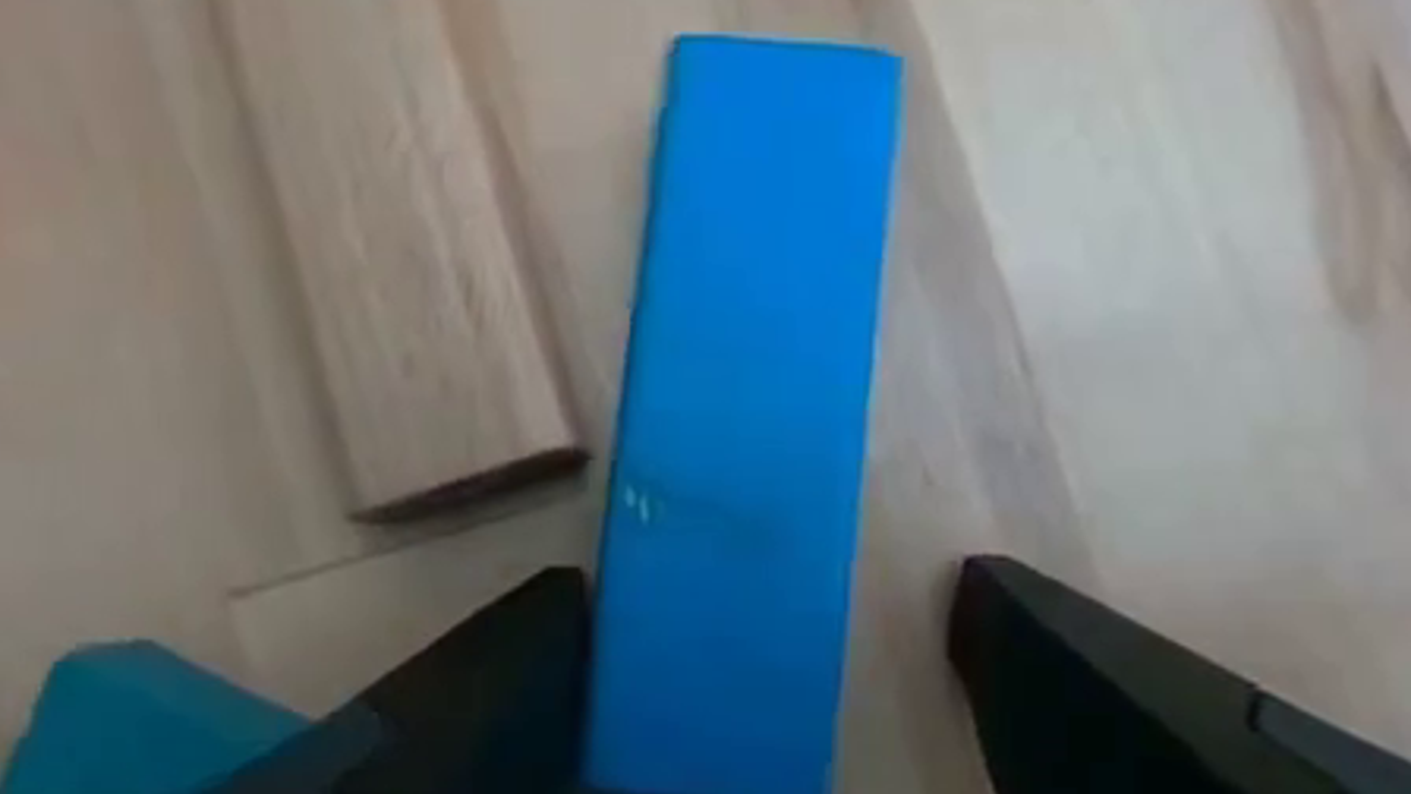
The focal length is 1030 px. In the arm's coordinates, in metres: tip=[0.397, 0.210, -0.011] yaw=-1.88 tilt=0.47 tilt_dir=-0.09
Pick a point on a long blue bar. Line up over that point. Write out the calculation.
Long blue bar: pixel (744, 486)
Going straight down, the gripper lands at: (789, 602)
Gap right in the image ~ -0.004 m
Gap up in the image ~ 0.011 m
Image right, in the arm's axes = (cos(yaw), sin(yaw)) = (cos(-1.88), sin(-1.88)) = (-0.304, -0.953)
Image up, in the arm's axes = (-sin(yaw), cos(yaw)) = (0.953, -0.304)
Move = gap right * image right + gap up * image up = -0.004 * (-0.304, -0.953) + 0.011 * (0.953, -0.304) = (0.012, 0.000) m
Goal = tip + move = (0.397, 0.210) + (0.012, 0.000) = (0.409, 0.210) m
Distance to move = sqrt(0.012**2 + 0.000**2) = 0.012 m
Lined up before the move (within 0.02 m)? 0.012 < 0.02, so yes
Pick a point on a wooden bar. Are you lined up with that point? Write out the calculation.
Wooden bar: pixel (382, 231)
Going straight down, the gripper lands at: (789, 602)
Gap right in the image ~ -0.042 m
Gap up in the image ~ 0.039 m
Image right, in the arm's axes = (cos(yaw), sin(yaw)) = (cos(-1.88), sin(-1.88)) = (-0.304, -0.953)
Image up, in the arm's axes = (-sin(yaw), cos(yaw)) = (0.953, -0.304)
Move = gap right * image right + gap up * image up = -0.042 * (-0.304, -0.953) + 0.039 * (0.953, -0.304) = (0.050, 0.028) m
Goal = tip + move = (0.397, 0.210) + (0.050, 0.028) = (0.447, 0.238) m
Distance to move = sqrt(0.050**2 + 0.028**2) = 0.057 m
Lined up (within 0.02 m)? 0.057 >= 0.02, so no
